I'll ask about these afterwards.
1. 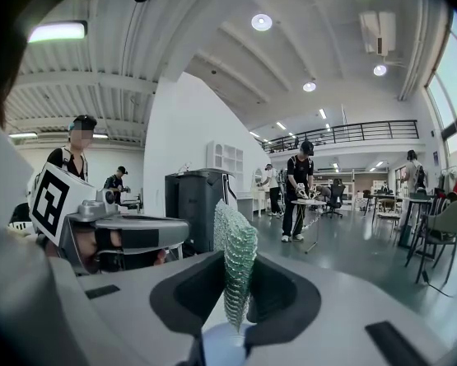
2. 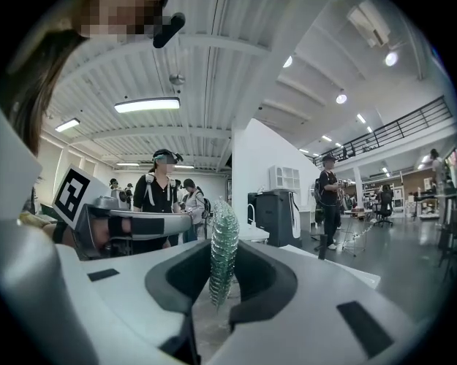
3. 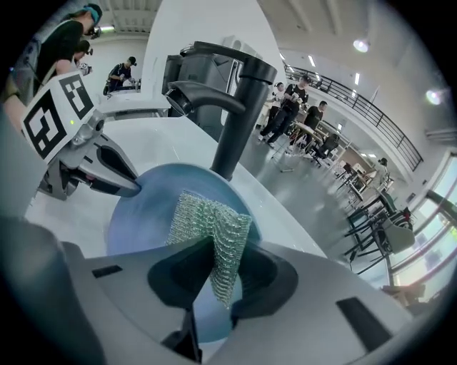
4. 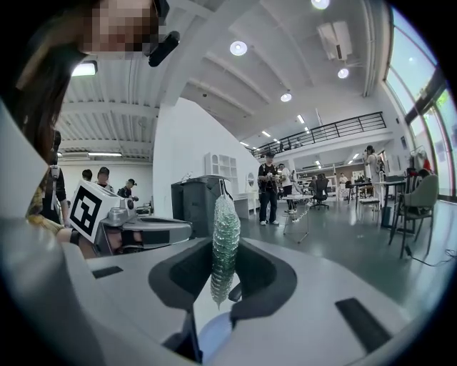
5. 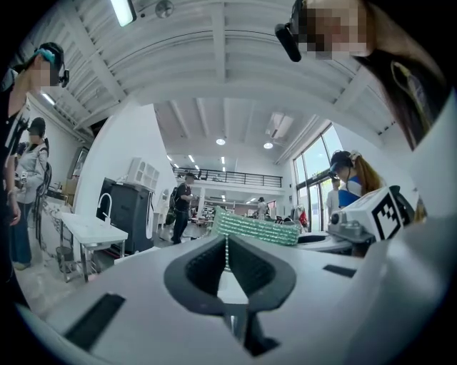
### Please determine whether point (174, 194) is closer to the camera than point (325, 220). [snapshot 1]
yes

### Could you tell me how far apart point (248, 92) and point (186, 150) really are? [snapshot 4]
Straight line: 4.91 m.

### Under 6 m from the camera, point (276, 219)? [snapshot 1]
yes

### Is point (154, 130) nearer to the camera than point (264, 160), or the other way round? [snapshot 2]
Point (154, 130) is closer.

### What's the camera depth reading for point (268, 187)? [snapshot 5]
The camera is 6.30 m from point (268, 187).

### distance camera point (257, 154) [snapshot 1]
Roughly 3.86 m.

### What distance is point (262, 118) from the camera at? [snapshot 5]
4.81 m.

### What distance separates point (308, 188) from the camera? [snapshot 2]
Close to 3.23 m.

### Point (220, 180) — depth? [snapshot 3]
Estimated at 0.12 m.

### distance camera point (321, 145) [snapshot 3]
Point (321, 145) sits about 2.52 m away.

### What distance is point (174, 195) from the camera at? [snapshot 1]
Point (174, 195) sits about 1.66 m away.

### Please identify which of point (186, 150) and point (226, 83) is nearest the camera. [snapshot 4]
Point (186, 150) is nearer the lens.

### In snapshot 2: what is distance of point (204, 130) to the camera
2.36 m, roughly.

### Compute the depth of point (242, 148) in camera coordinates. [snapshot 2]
Maybe 2.02 m.

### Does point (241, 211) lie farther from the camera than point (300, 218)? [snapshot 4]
yes

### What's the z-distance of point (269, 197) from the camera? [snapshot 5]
About 6.55 m from the camera.

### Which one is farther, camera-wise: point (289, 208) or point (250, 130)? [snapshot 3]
My answer is point (289, 208).

